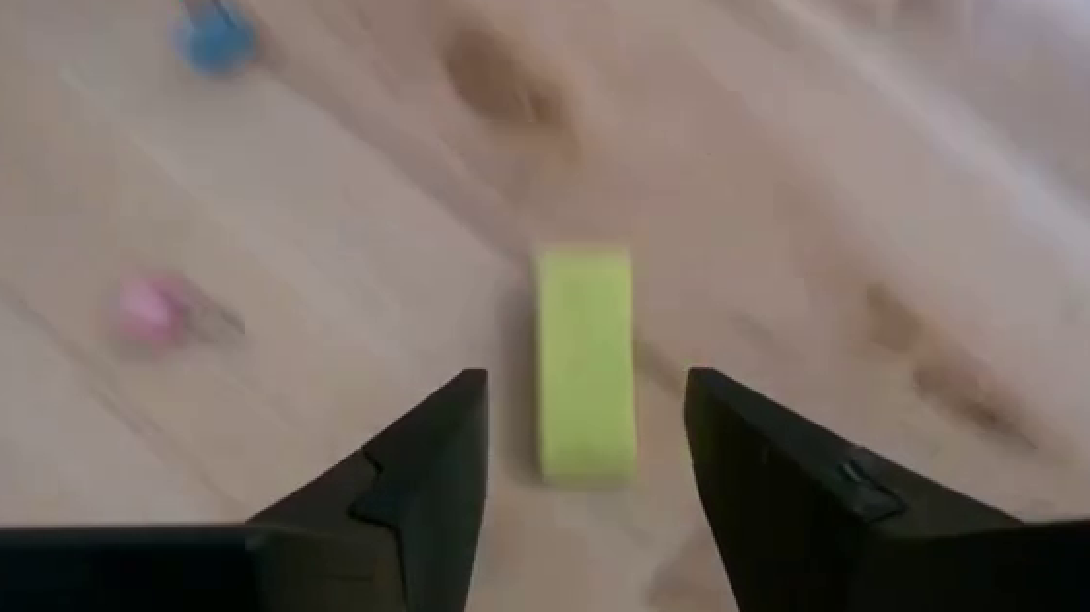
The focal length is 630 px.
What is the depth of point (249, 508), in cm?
14.0
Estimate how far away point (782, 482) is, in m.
0.073
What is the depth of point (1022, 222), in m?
0.143
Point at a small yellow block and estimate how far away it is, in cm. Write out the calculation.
Location: (585, 364)
Opposite edges: (534, 365), (631, 364)
Span in the image = √((631 - 534)² + (365 - 364)²) = 97 px
True span ≈ 2.0 cm
Distance from the camera = focal length · true span / span in the image = 630 · 2.0 / 97 = 13.0 cm
